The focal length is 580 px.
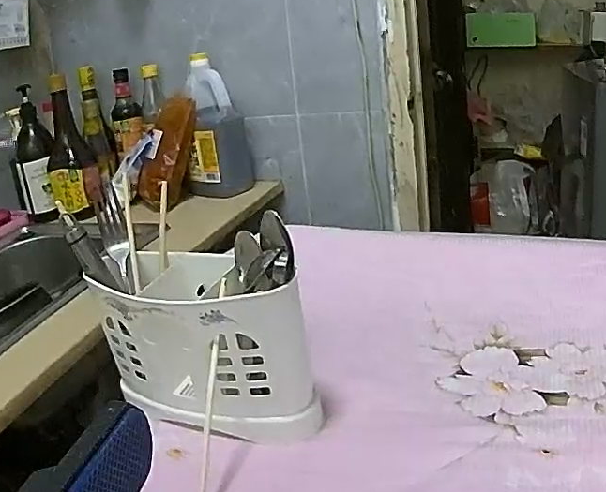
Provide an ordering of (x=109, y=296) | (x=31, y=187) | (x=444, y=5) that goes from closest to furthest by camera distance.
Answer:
1. (x=109, y=296)
2. (x=31, y=187)
3. (x=444, y=5)

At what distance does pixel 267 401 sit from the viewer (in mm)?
414

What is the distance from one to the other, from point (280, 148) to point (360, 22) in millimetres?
273

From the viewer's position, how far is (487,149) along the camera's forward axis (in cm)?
205.7

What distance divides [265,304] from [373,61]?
65.7 centimetres

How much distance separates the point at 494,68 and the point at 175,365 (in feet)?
6.41

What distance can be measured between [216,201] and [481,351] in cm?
62.2

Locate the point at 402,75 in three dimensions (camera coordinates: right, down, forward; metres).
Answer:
(0.162, -0.286, 0.925)

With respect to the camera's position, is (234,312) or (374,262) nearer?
(234,312)

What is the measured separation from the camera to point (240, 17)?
0.97m

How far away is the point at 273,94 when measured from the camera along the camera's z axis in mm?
1007

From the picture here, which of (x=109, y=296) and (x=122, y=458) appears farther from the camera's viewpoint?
(x=109, y=296)

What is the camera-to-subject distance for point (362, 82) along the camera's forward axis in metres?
0.94

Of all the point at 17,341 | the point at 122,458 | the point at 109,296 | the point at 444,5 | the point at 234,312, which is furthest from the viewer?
the point at 444,5

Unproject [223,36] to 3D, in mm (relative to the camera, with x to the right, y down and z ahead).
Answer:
(-152, -379, 997)

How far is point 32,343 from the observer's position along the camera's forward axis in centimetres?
60.0

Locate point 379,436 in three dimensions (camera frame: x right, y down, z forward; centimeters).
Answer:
(5.4, 14.1, 40.9)

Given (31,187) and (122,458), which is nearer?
(122,458)

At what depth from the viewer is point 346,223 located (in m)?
1.06

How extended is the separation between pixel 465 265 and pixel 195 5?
707 millimetres

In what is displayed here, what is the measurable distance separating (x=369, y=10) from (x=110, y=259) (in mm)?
643

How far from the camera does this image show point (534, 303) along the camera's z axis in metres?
0.55

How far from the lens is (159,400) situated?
0.45m
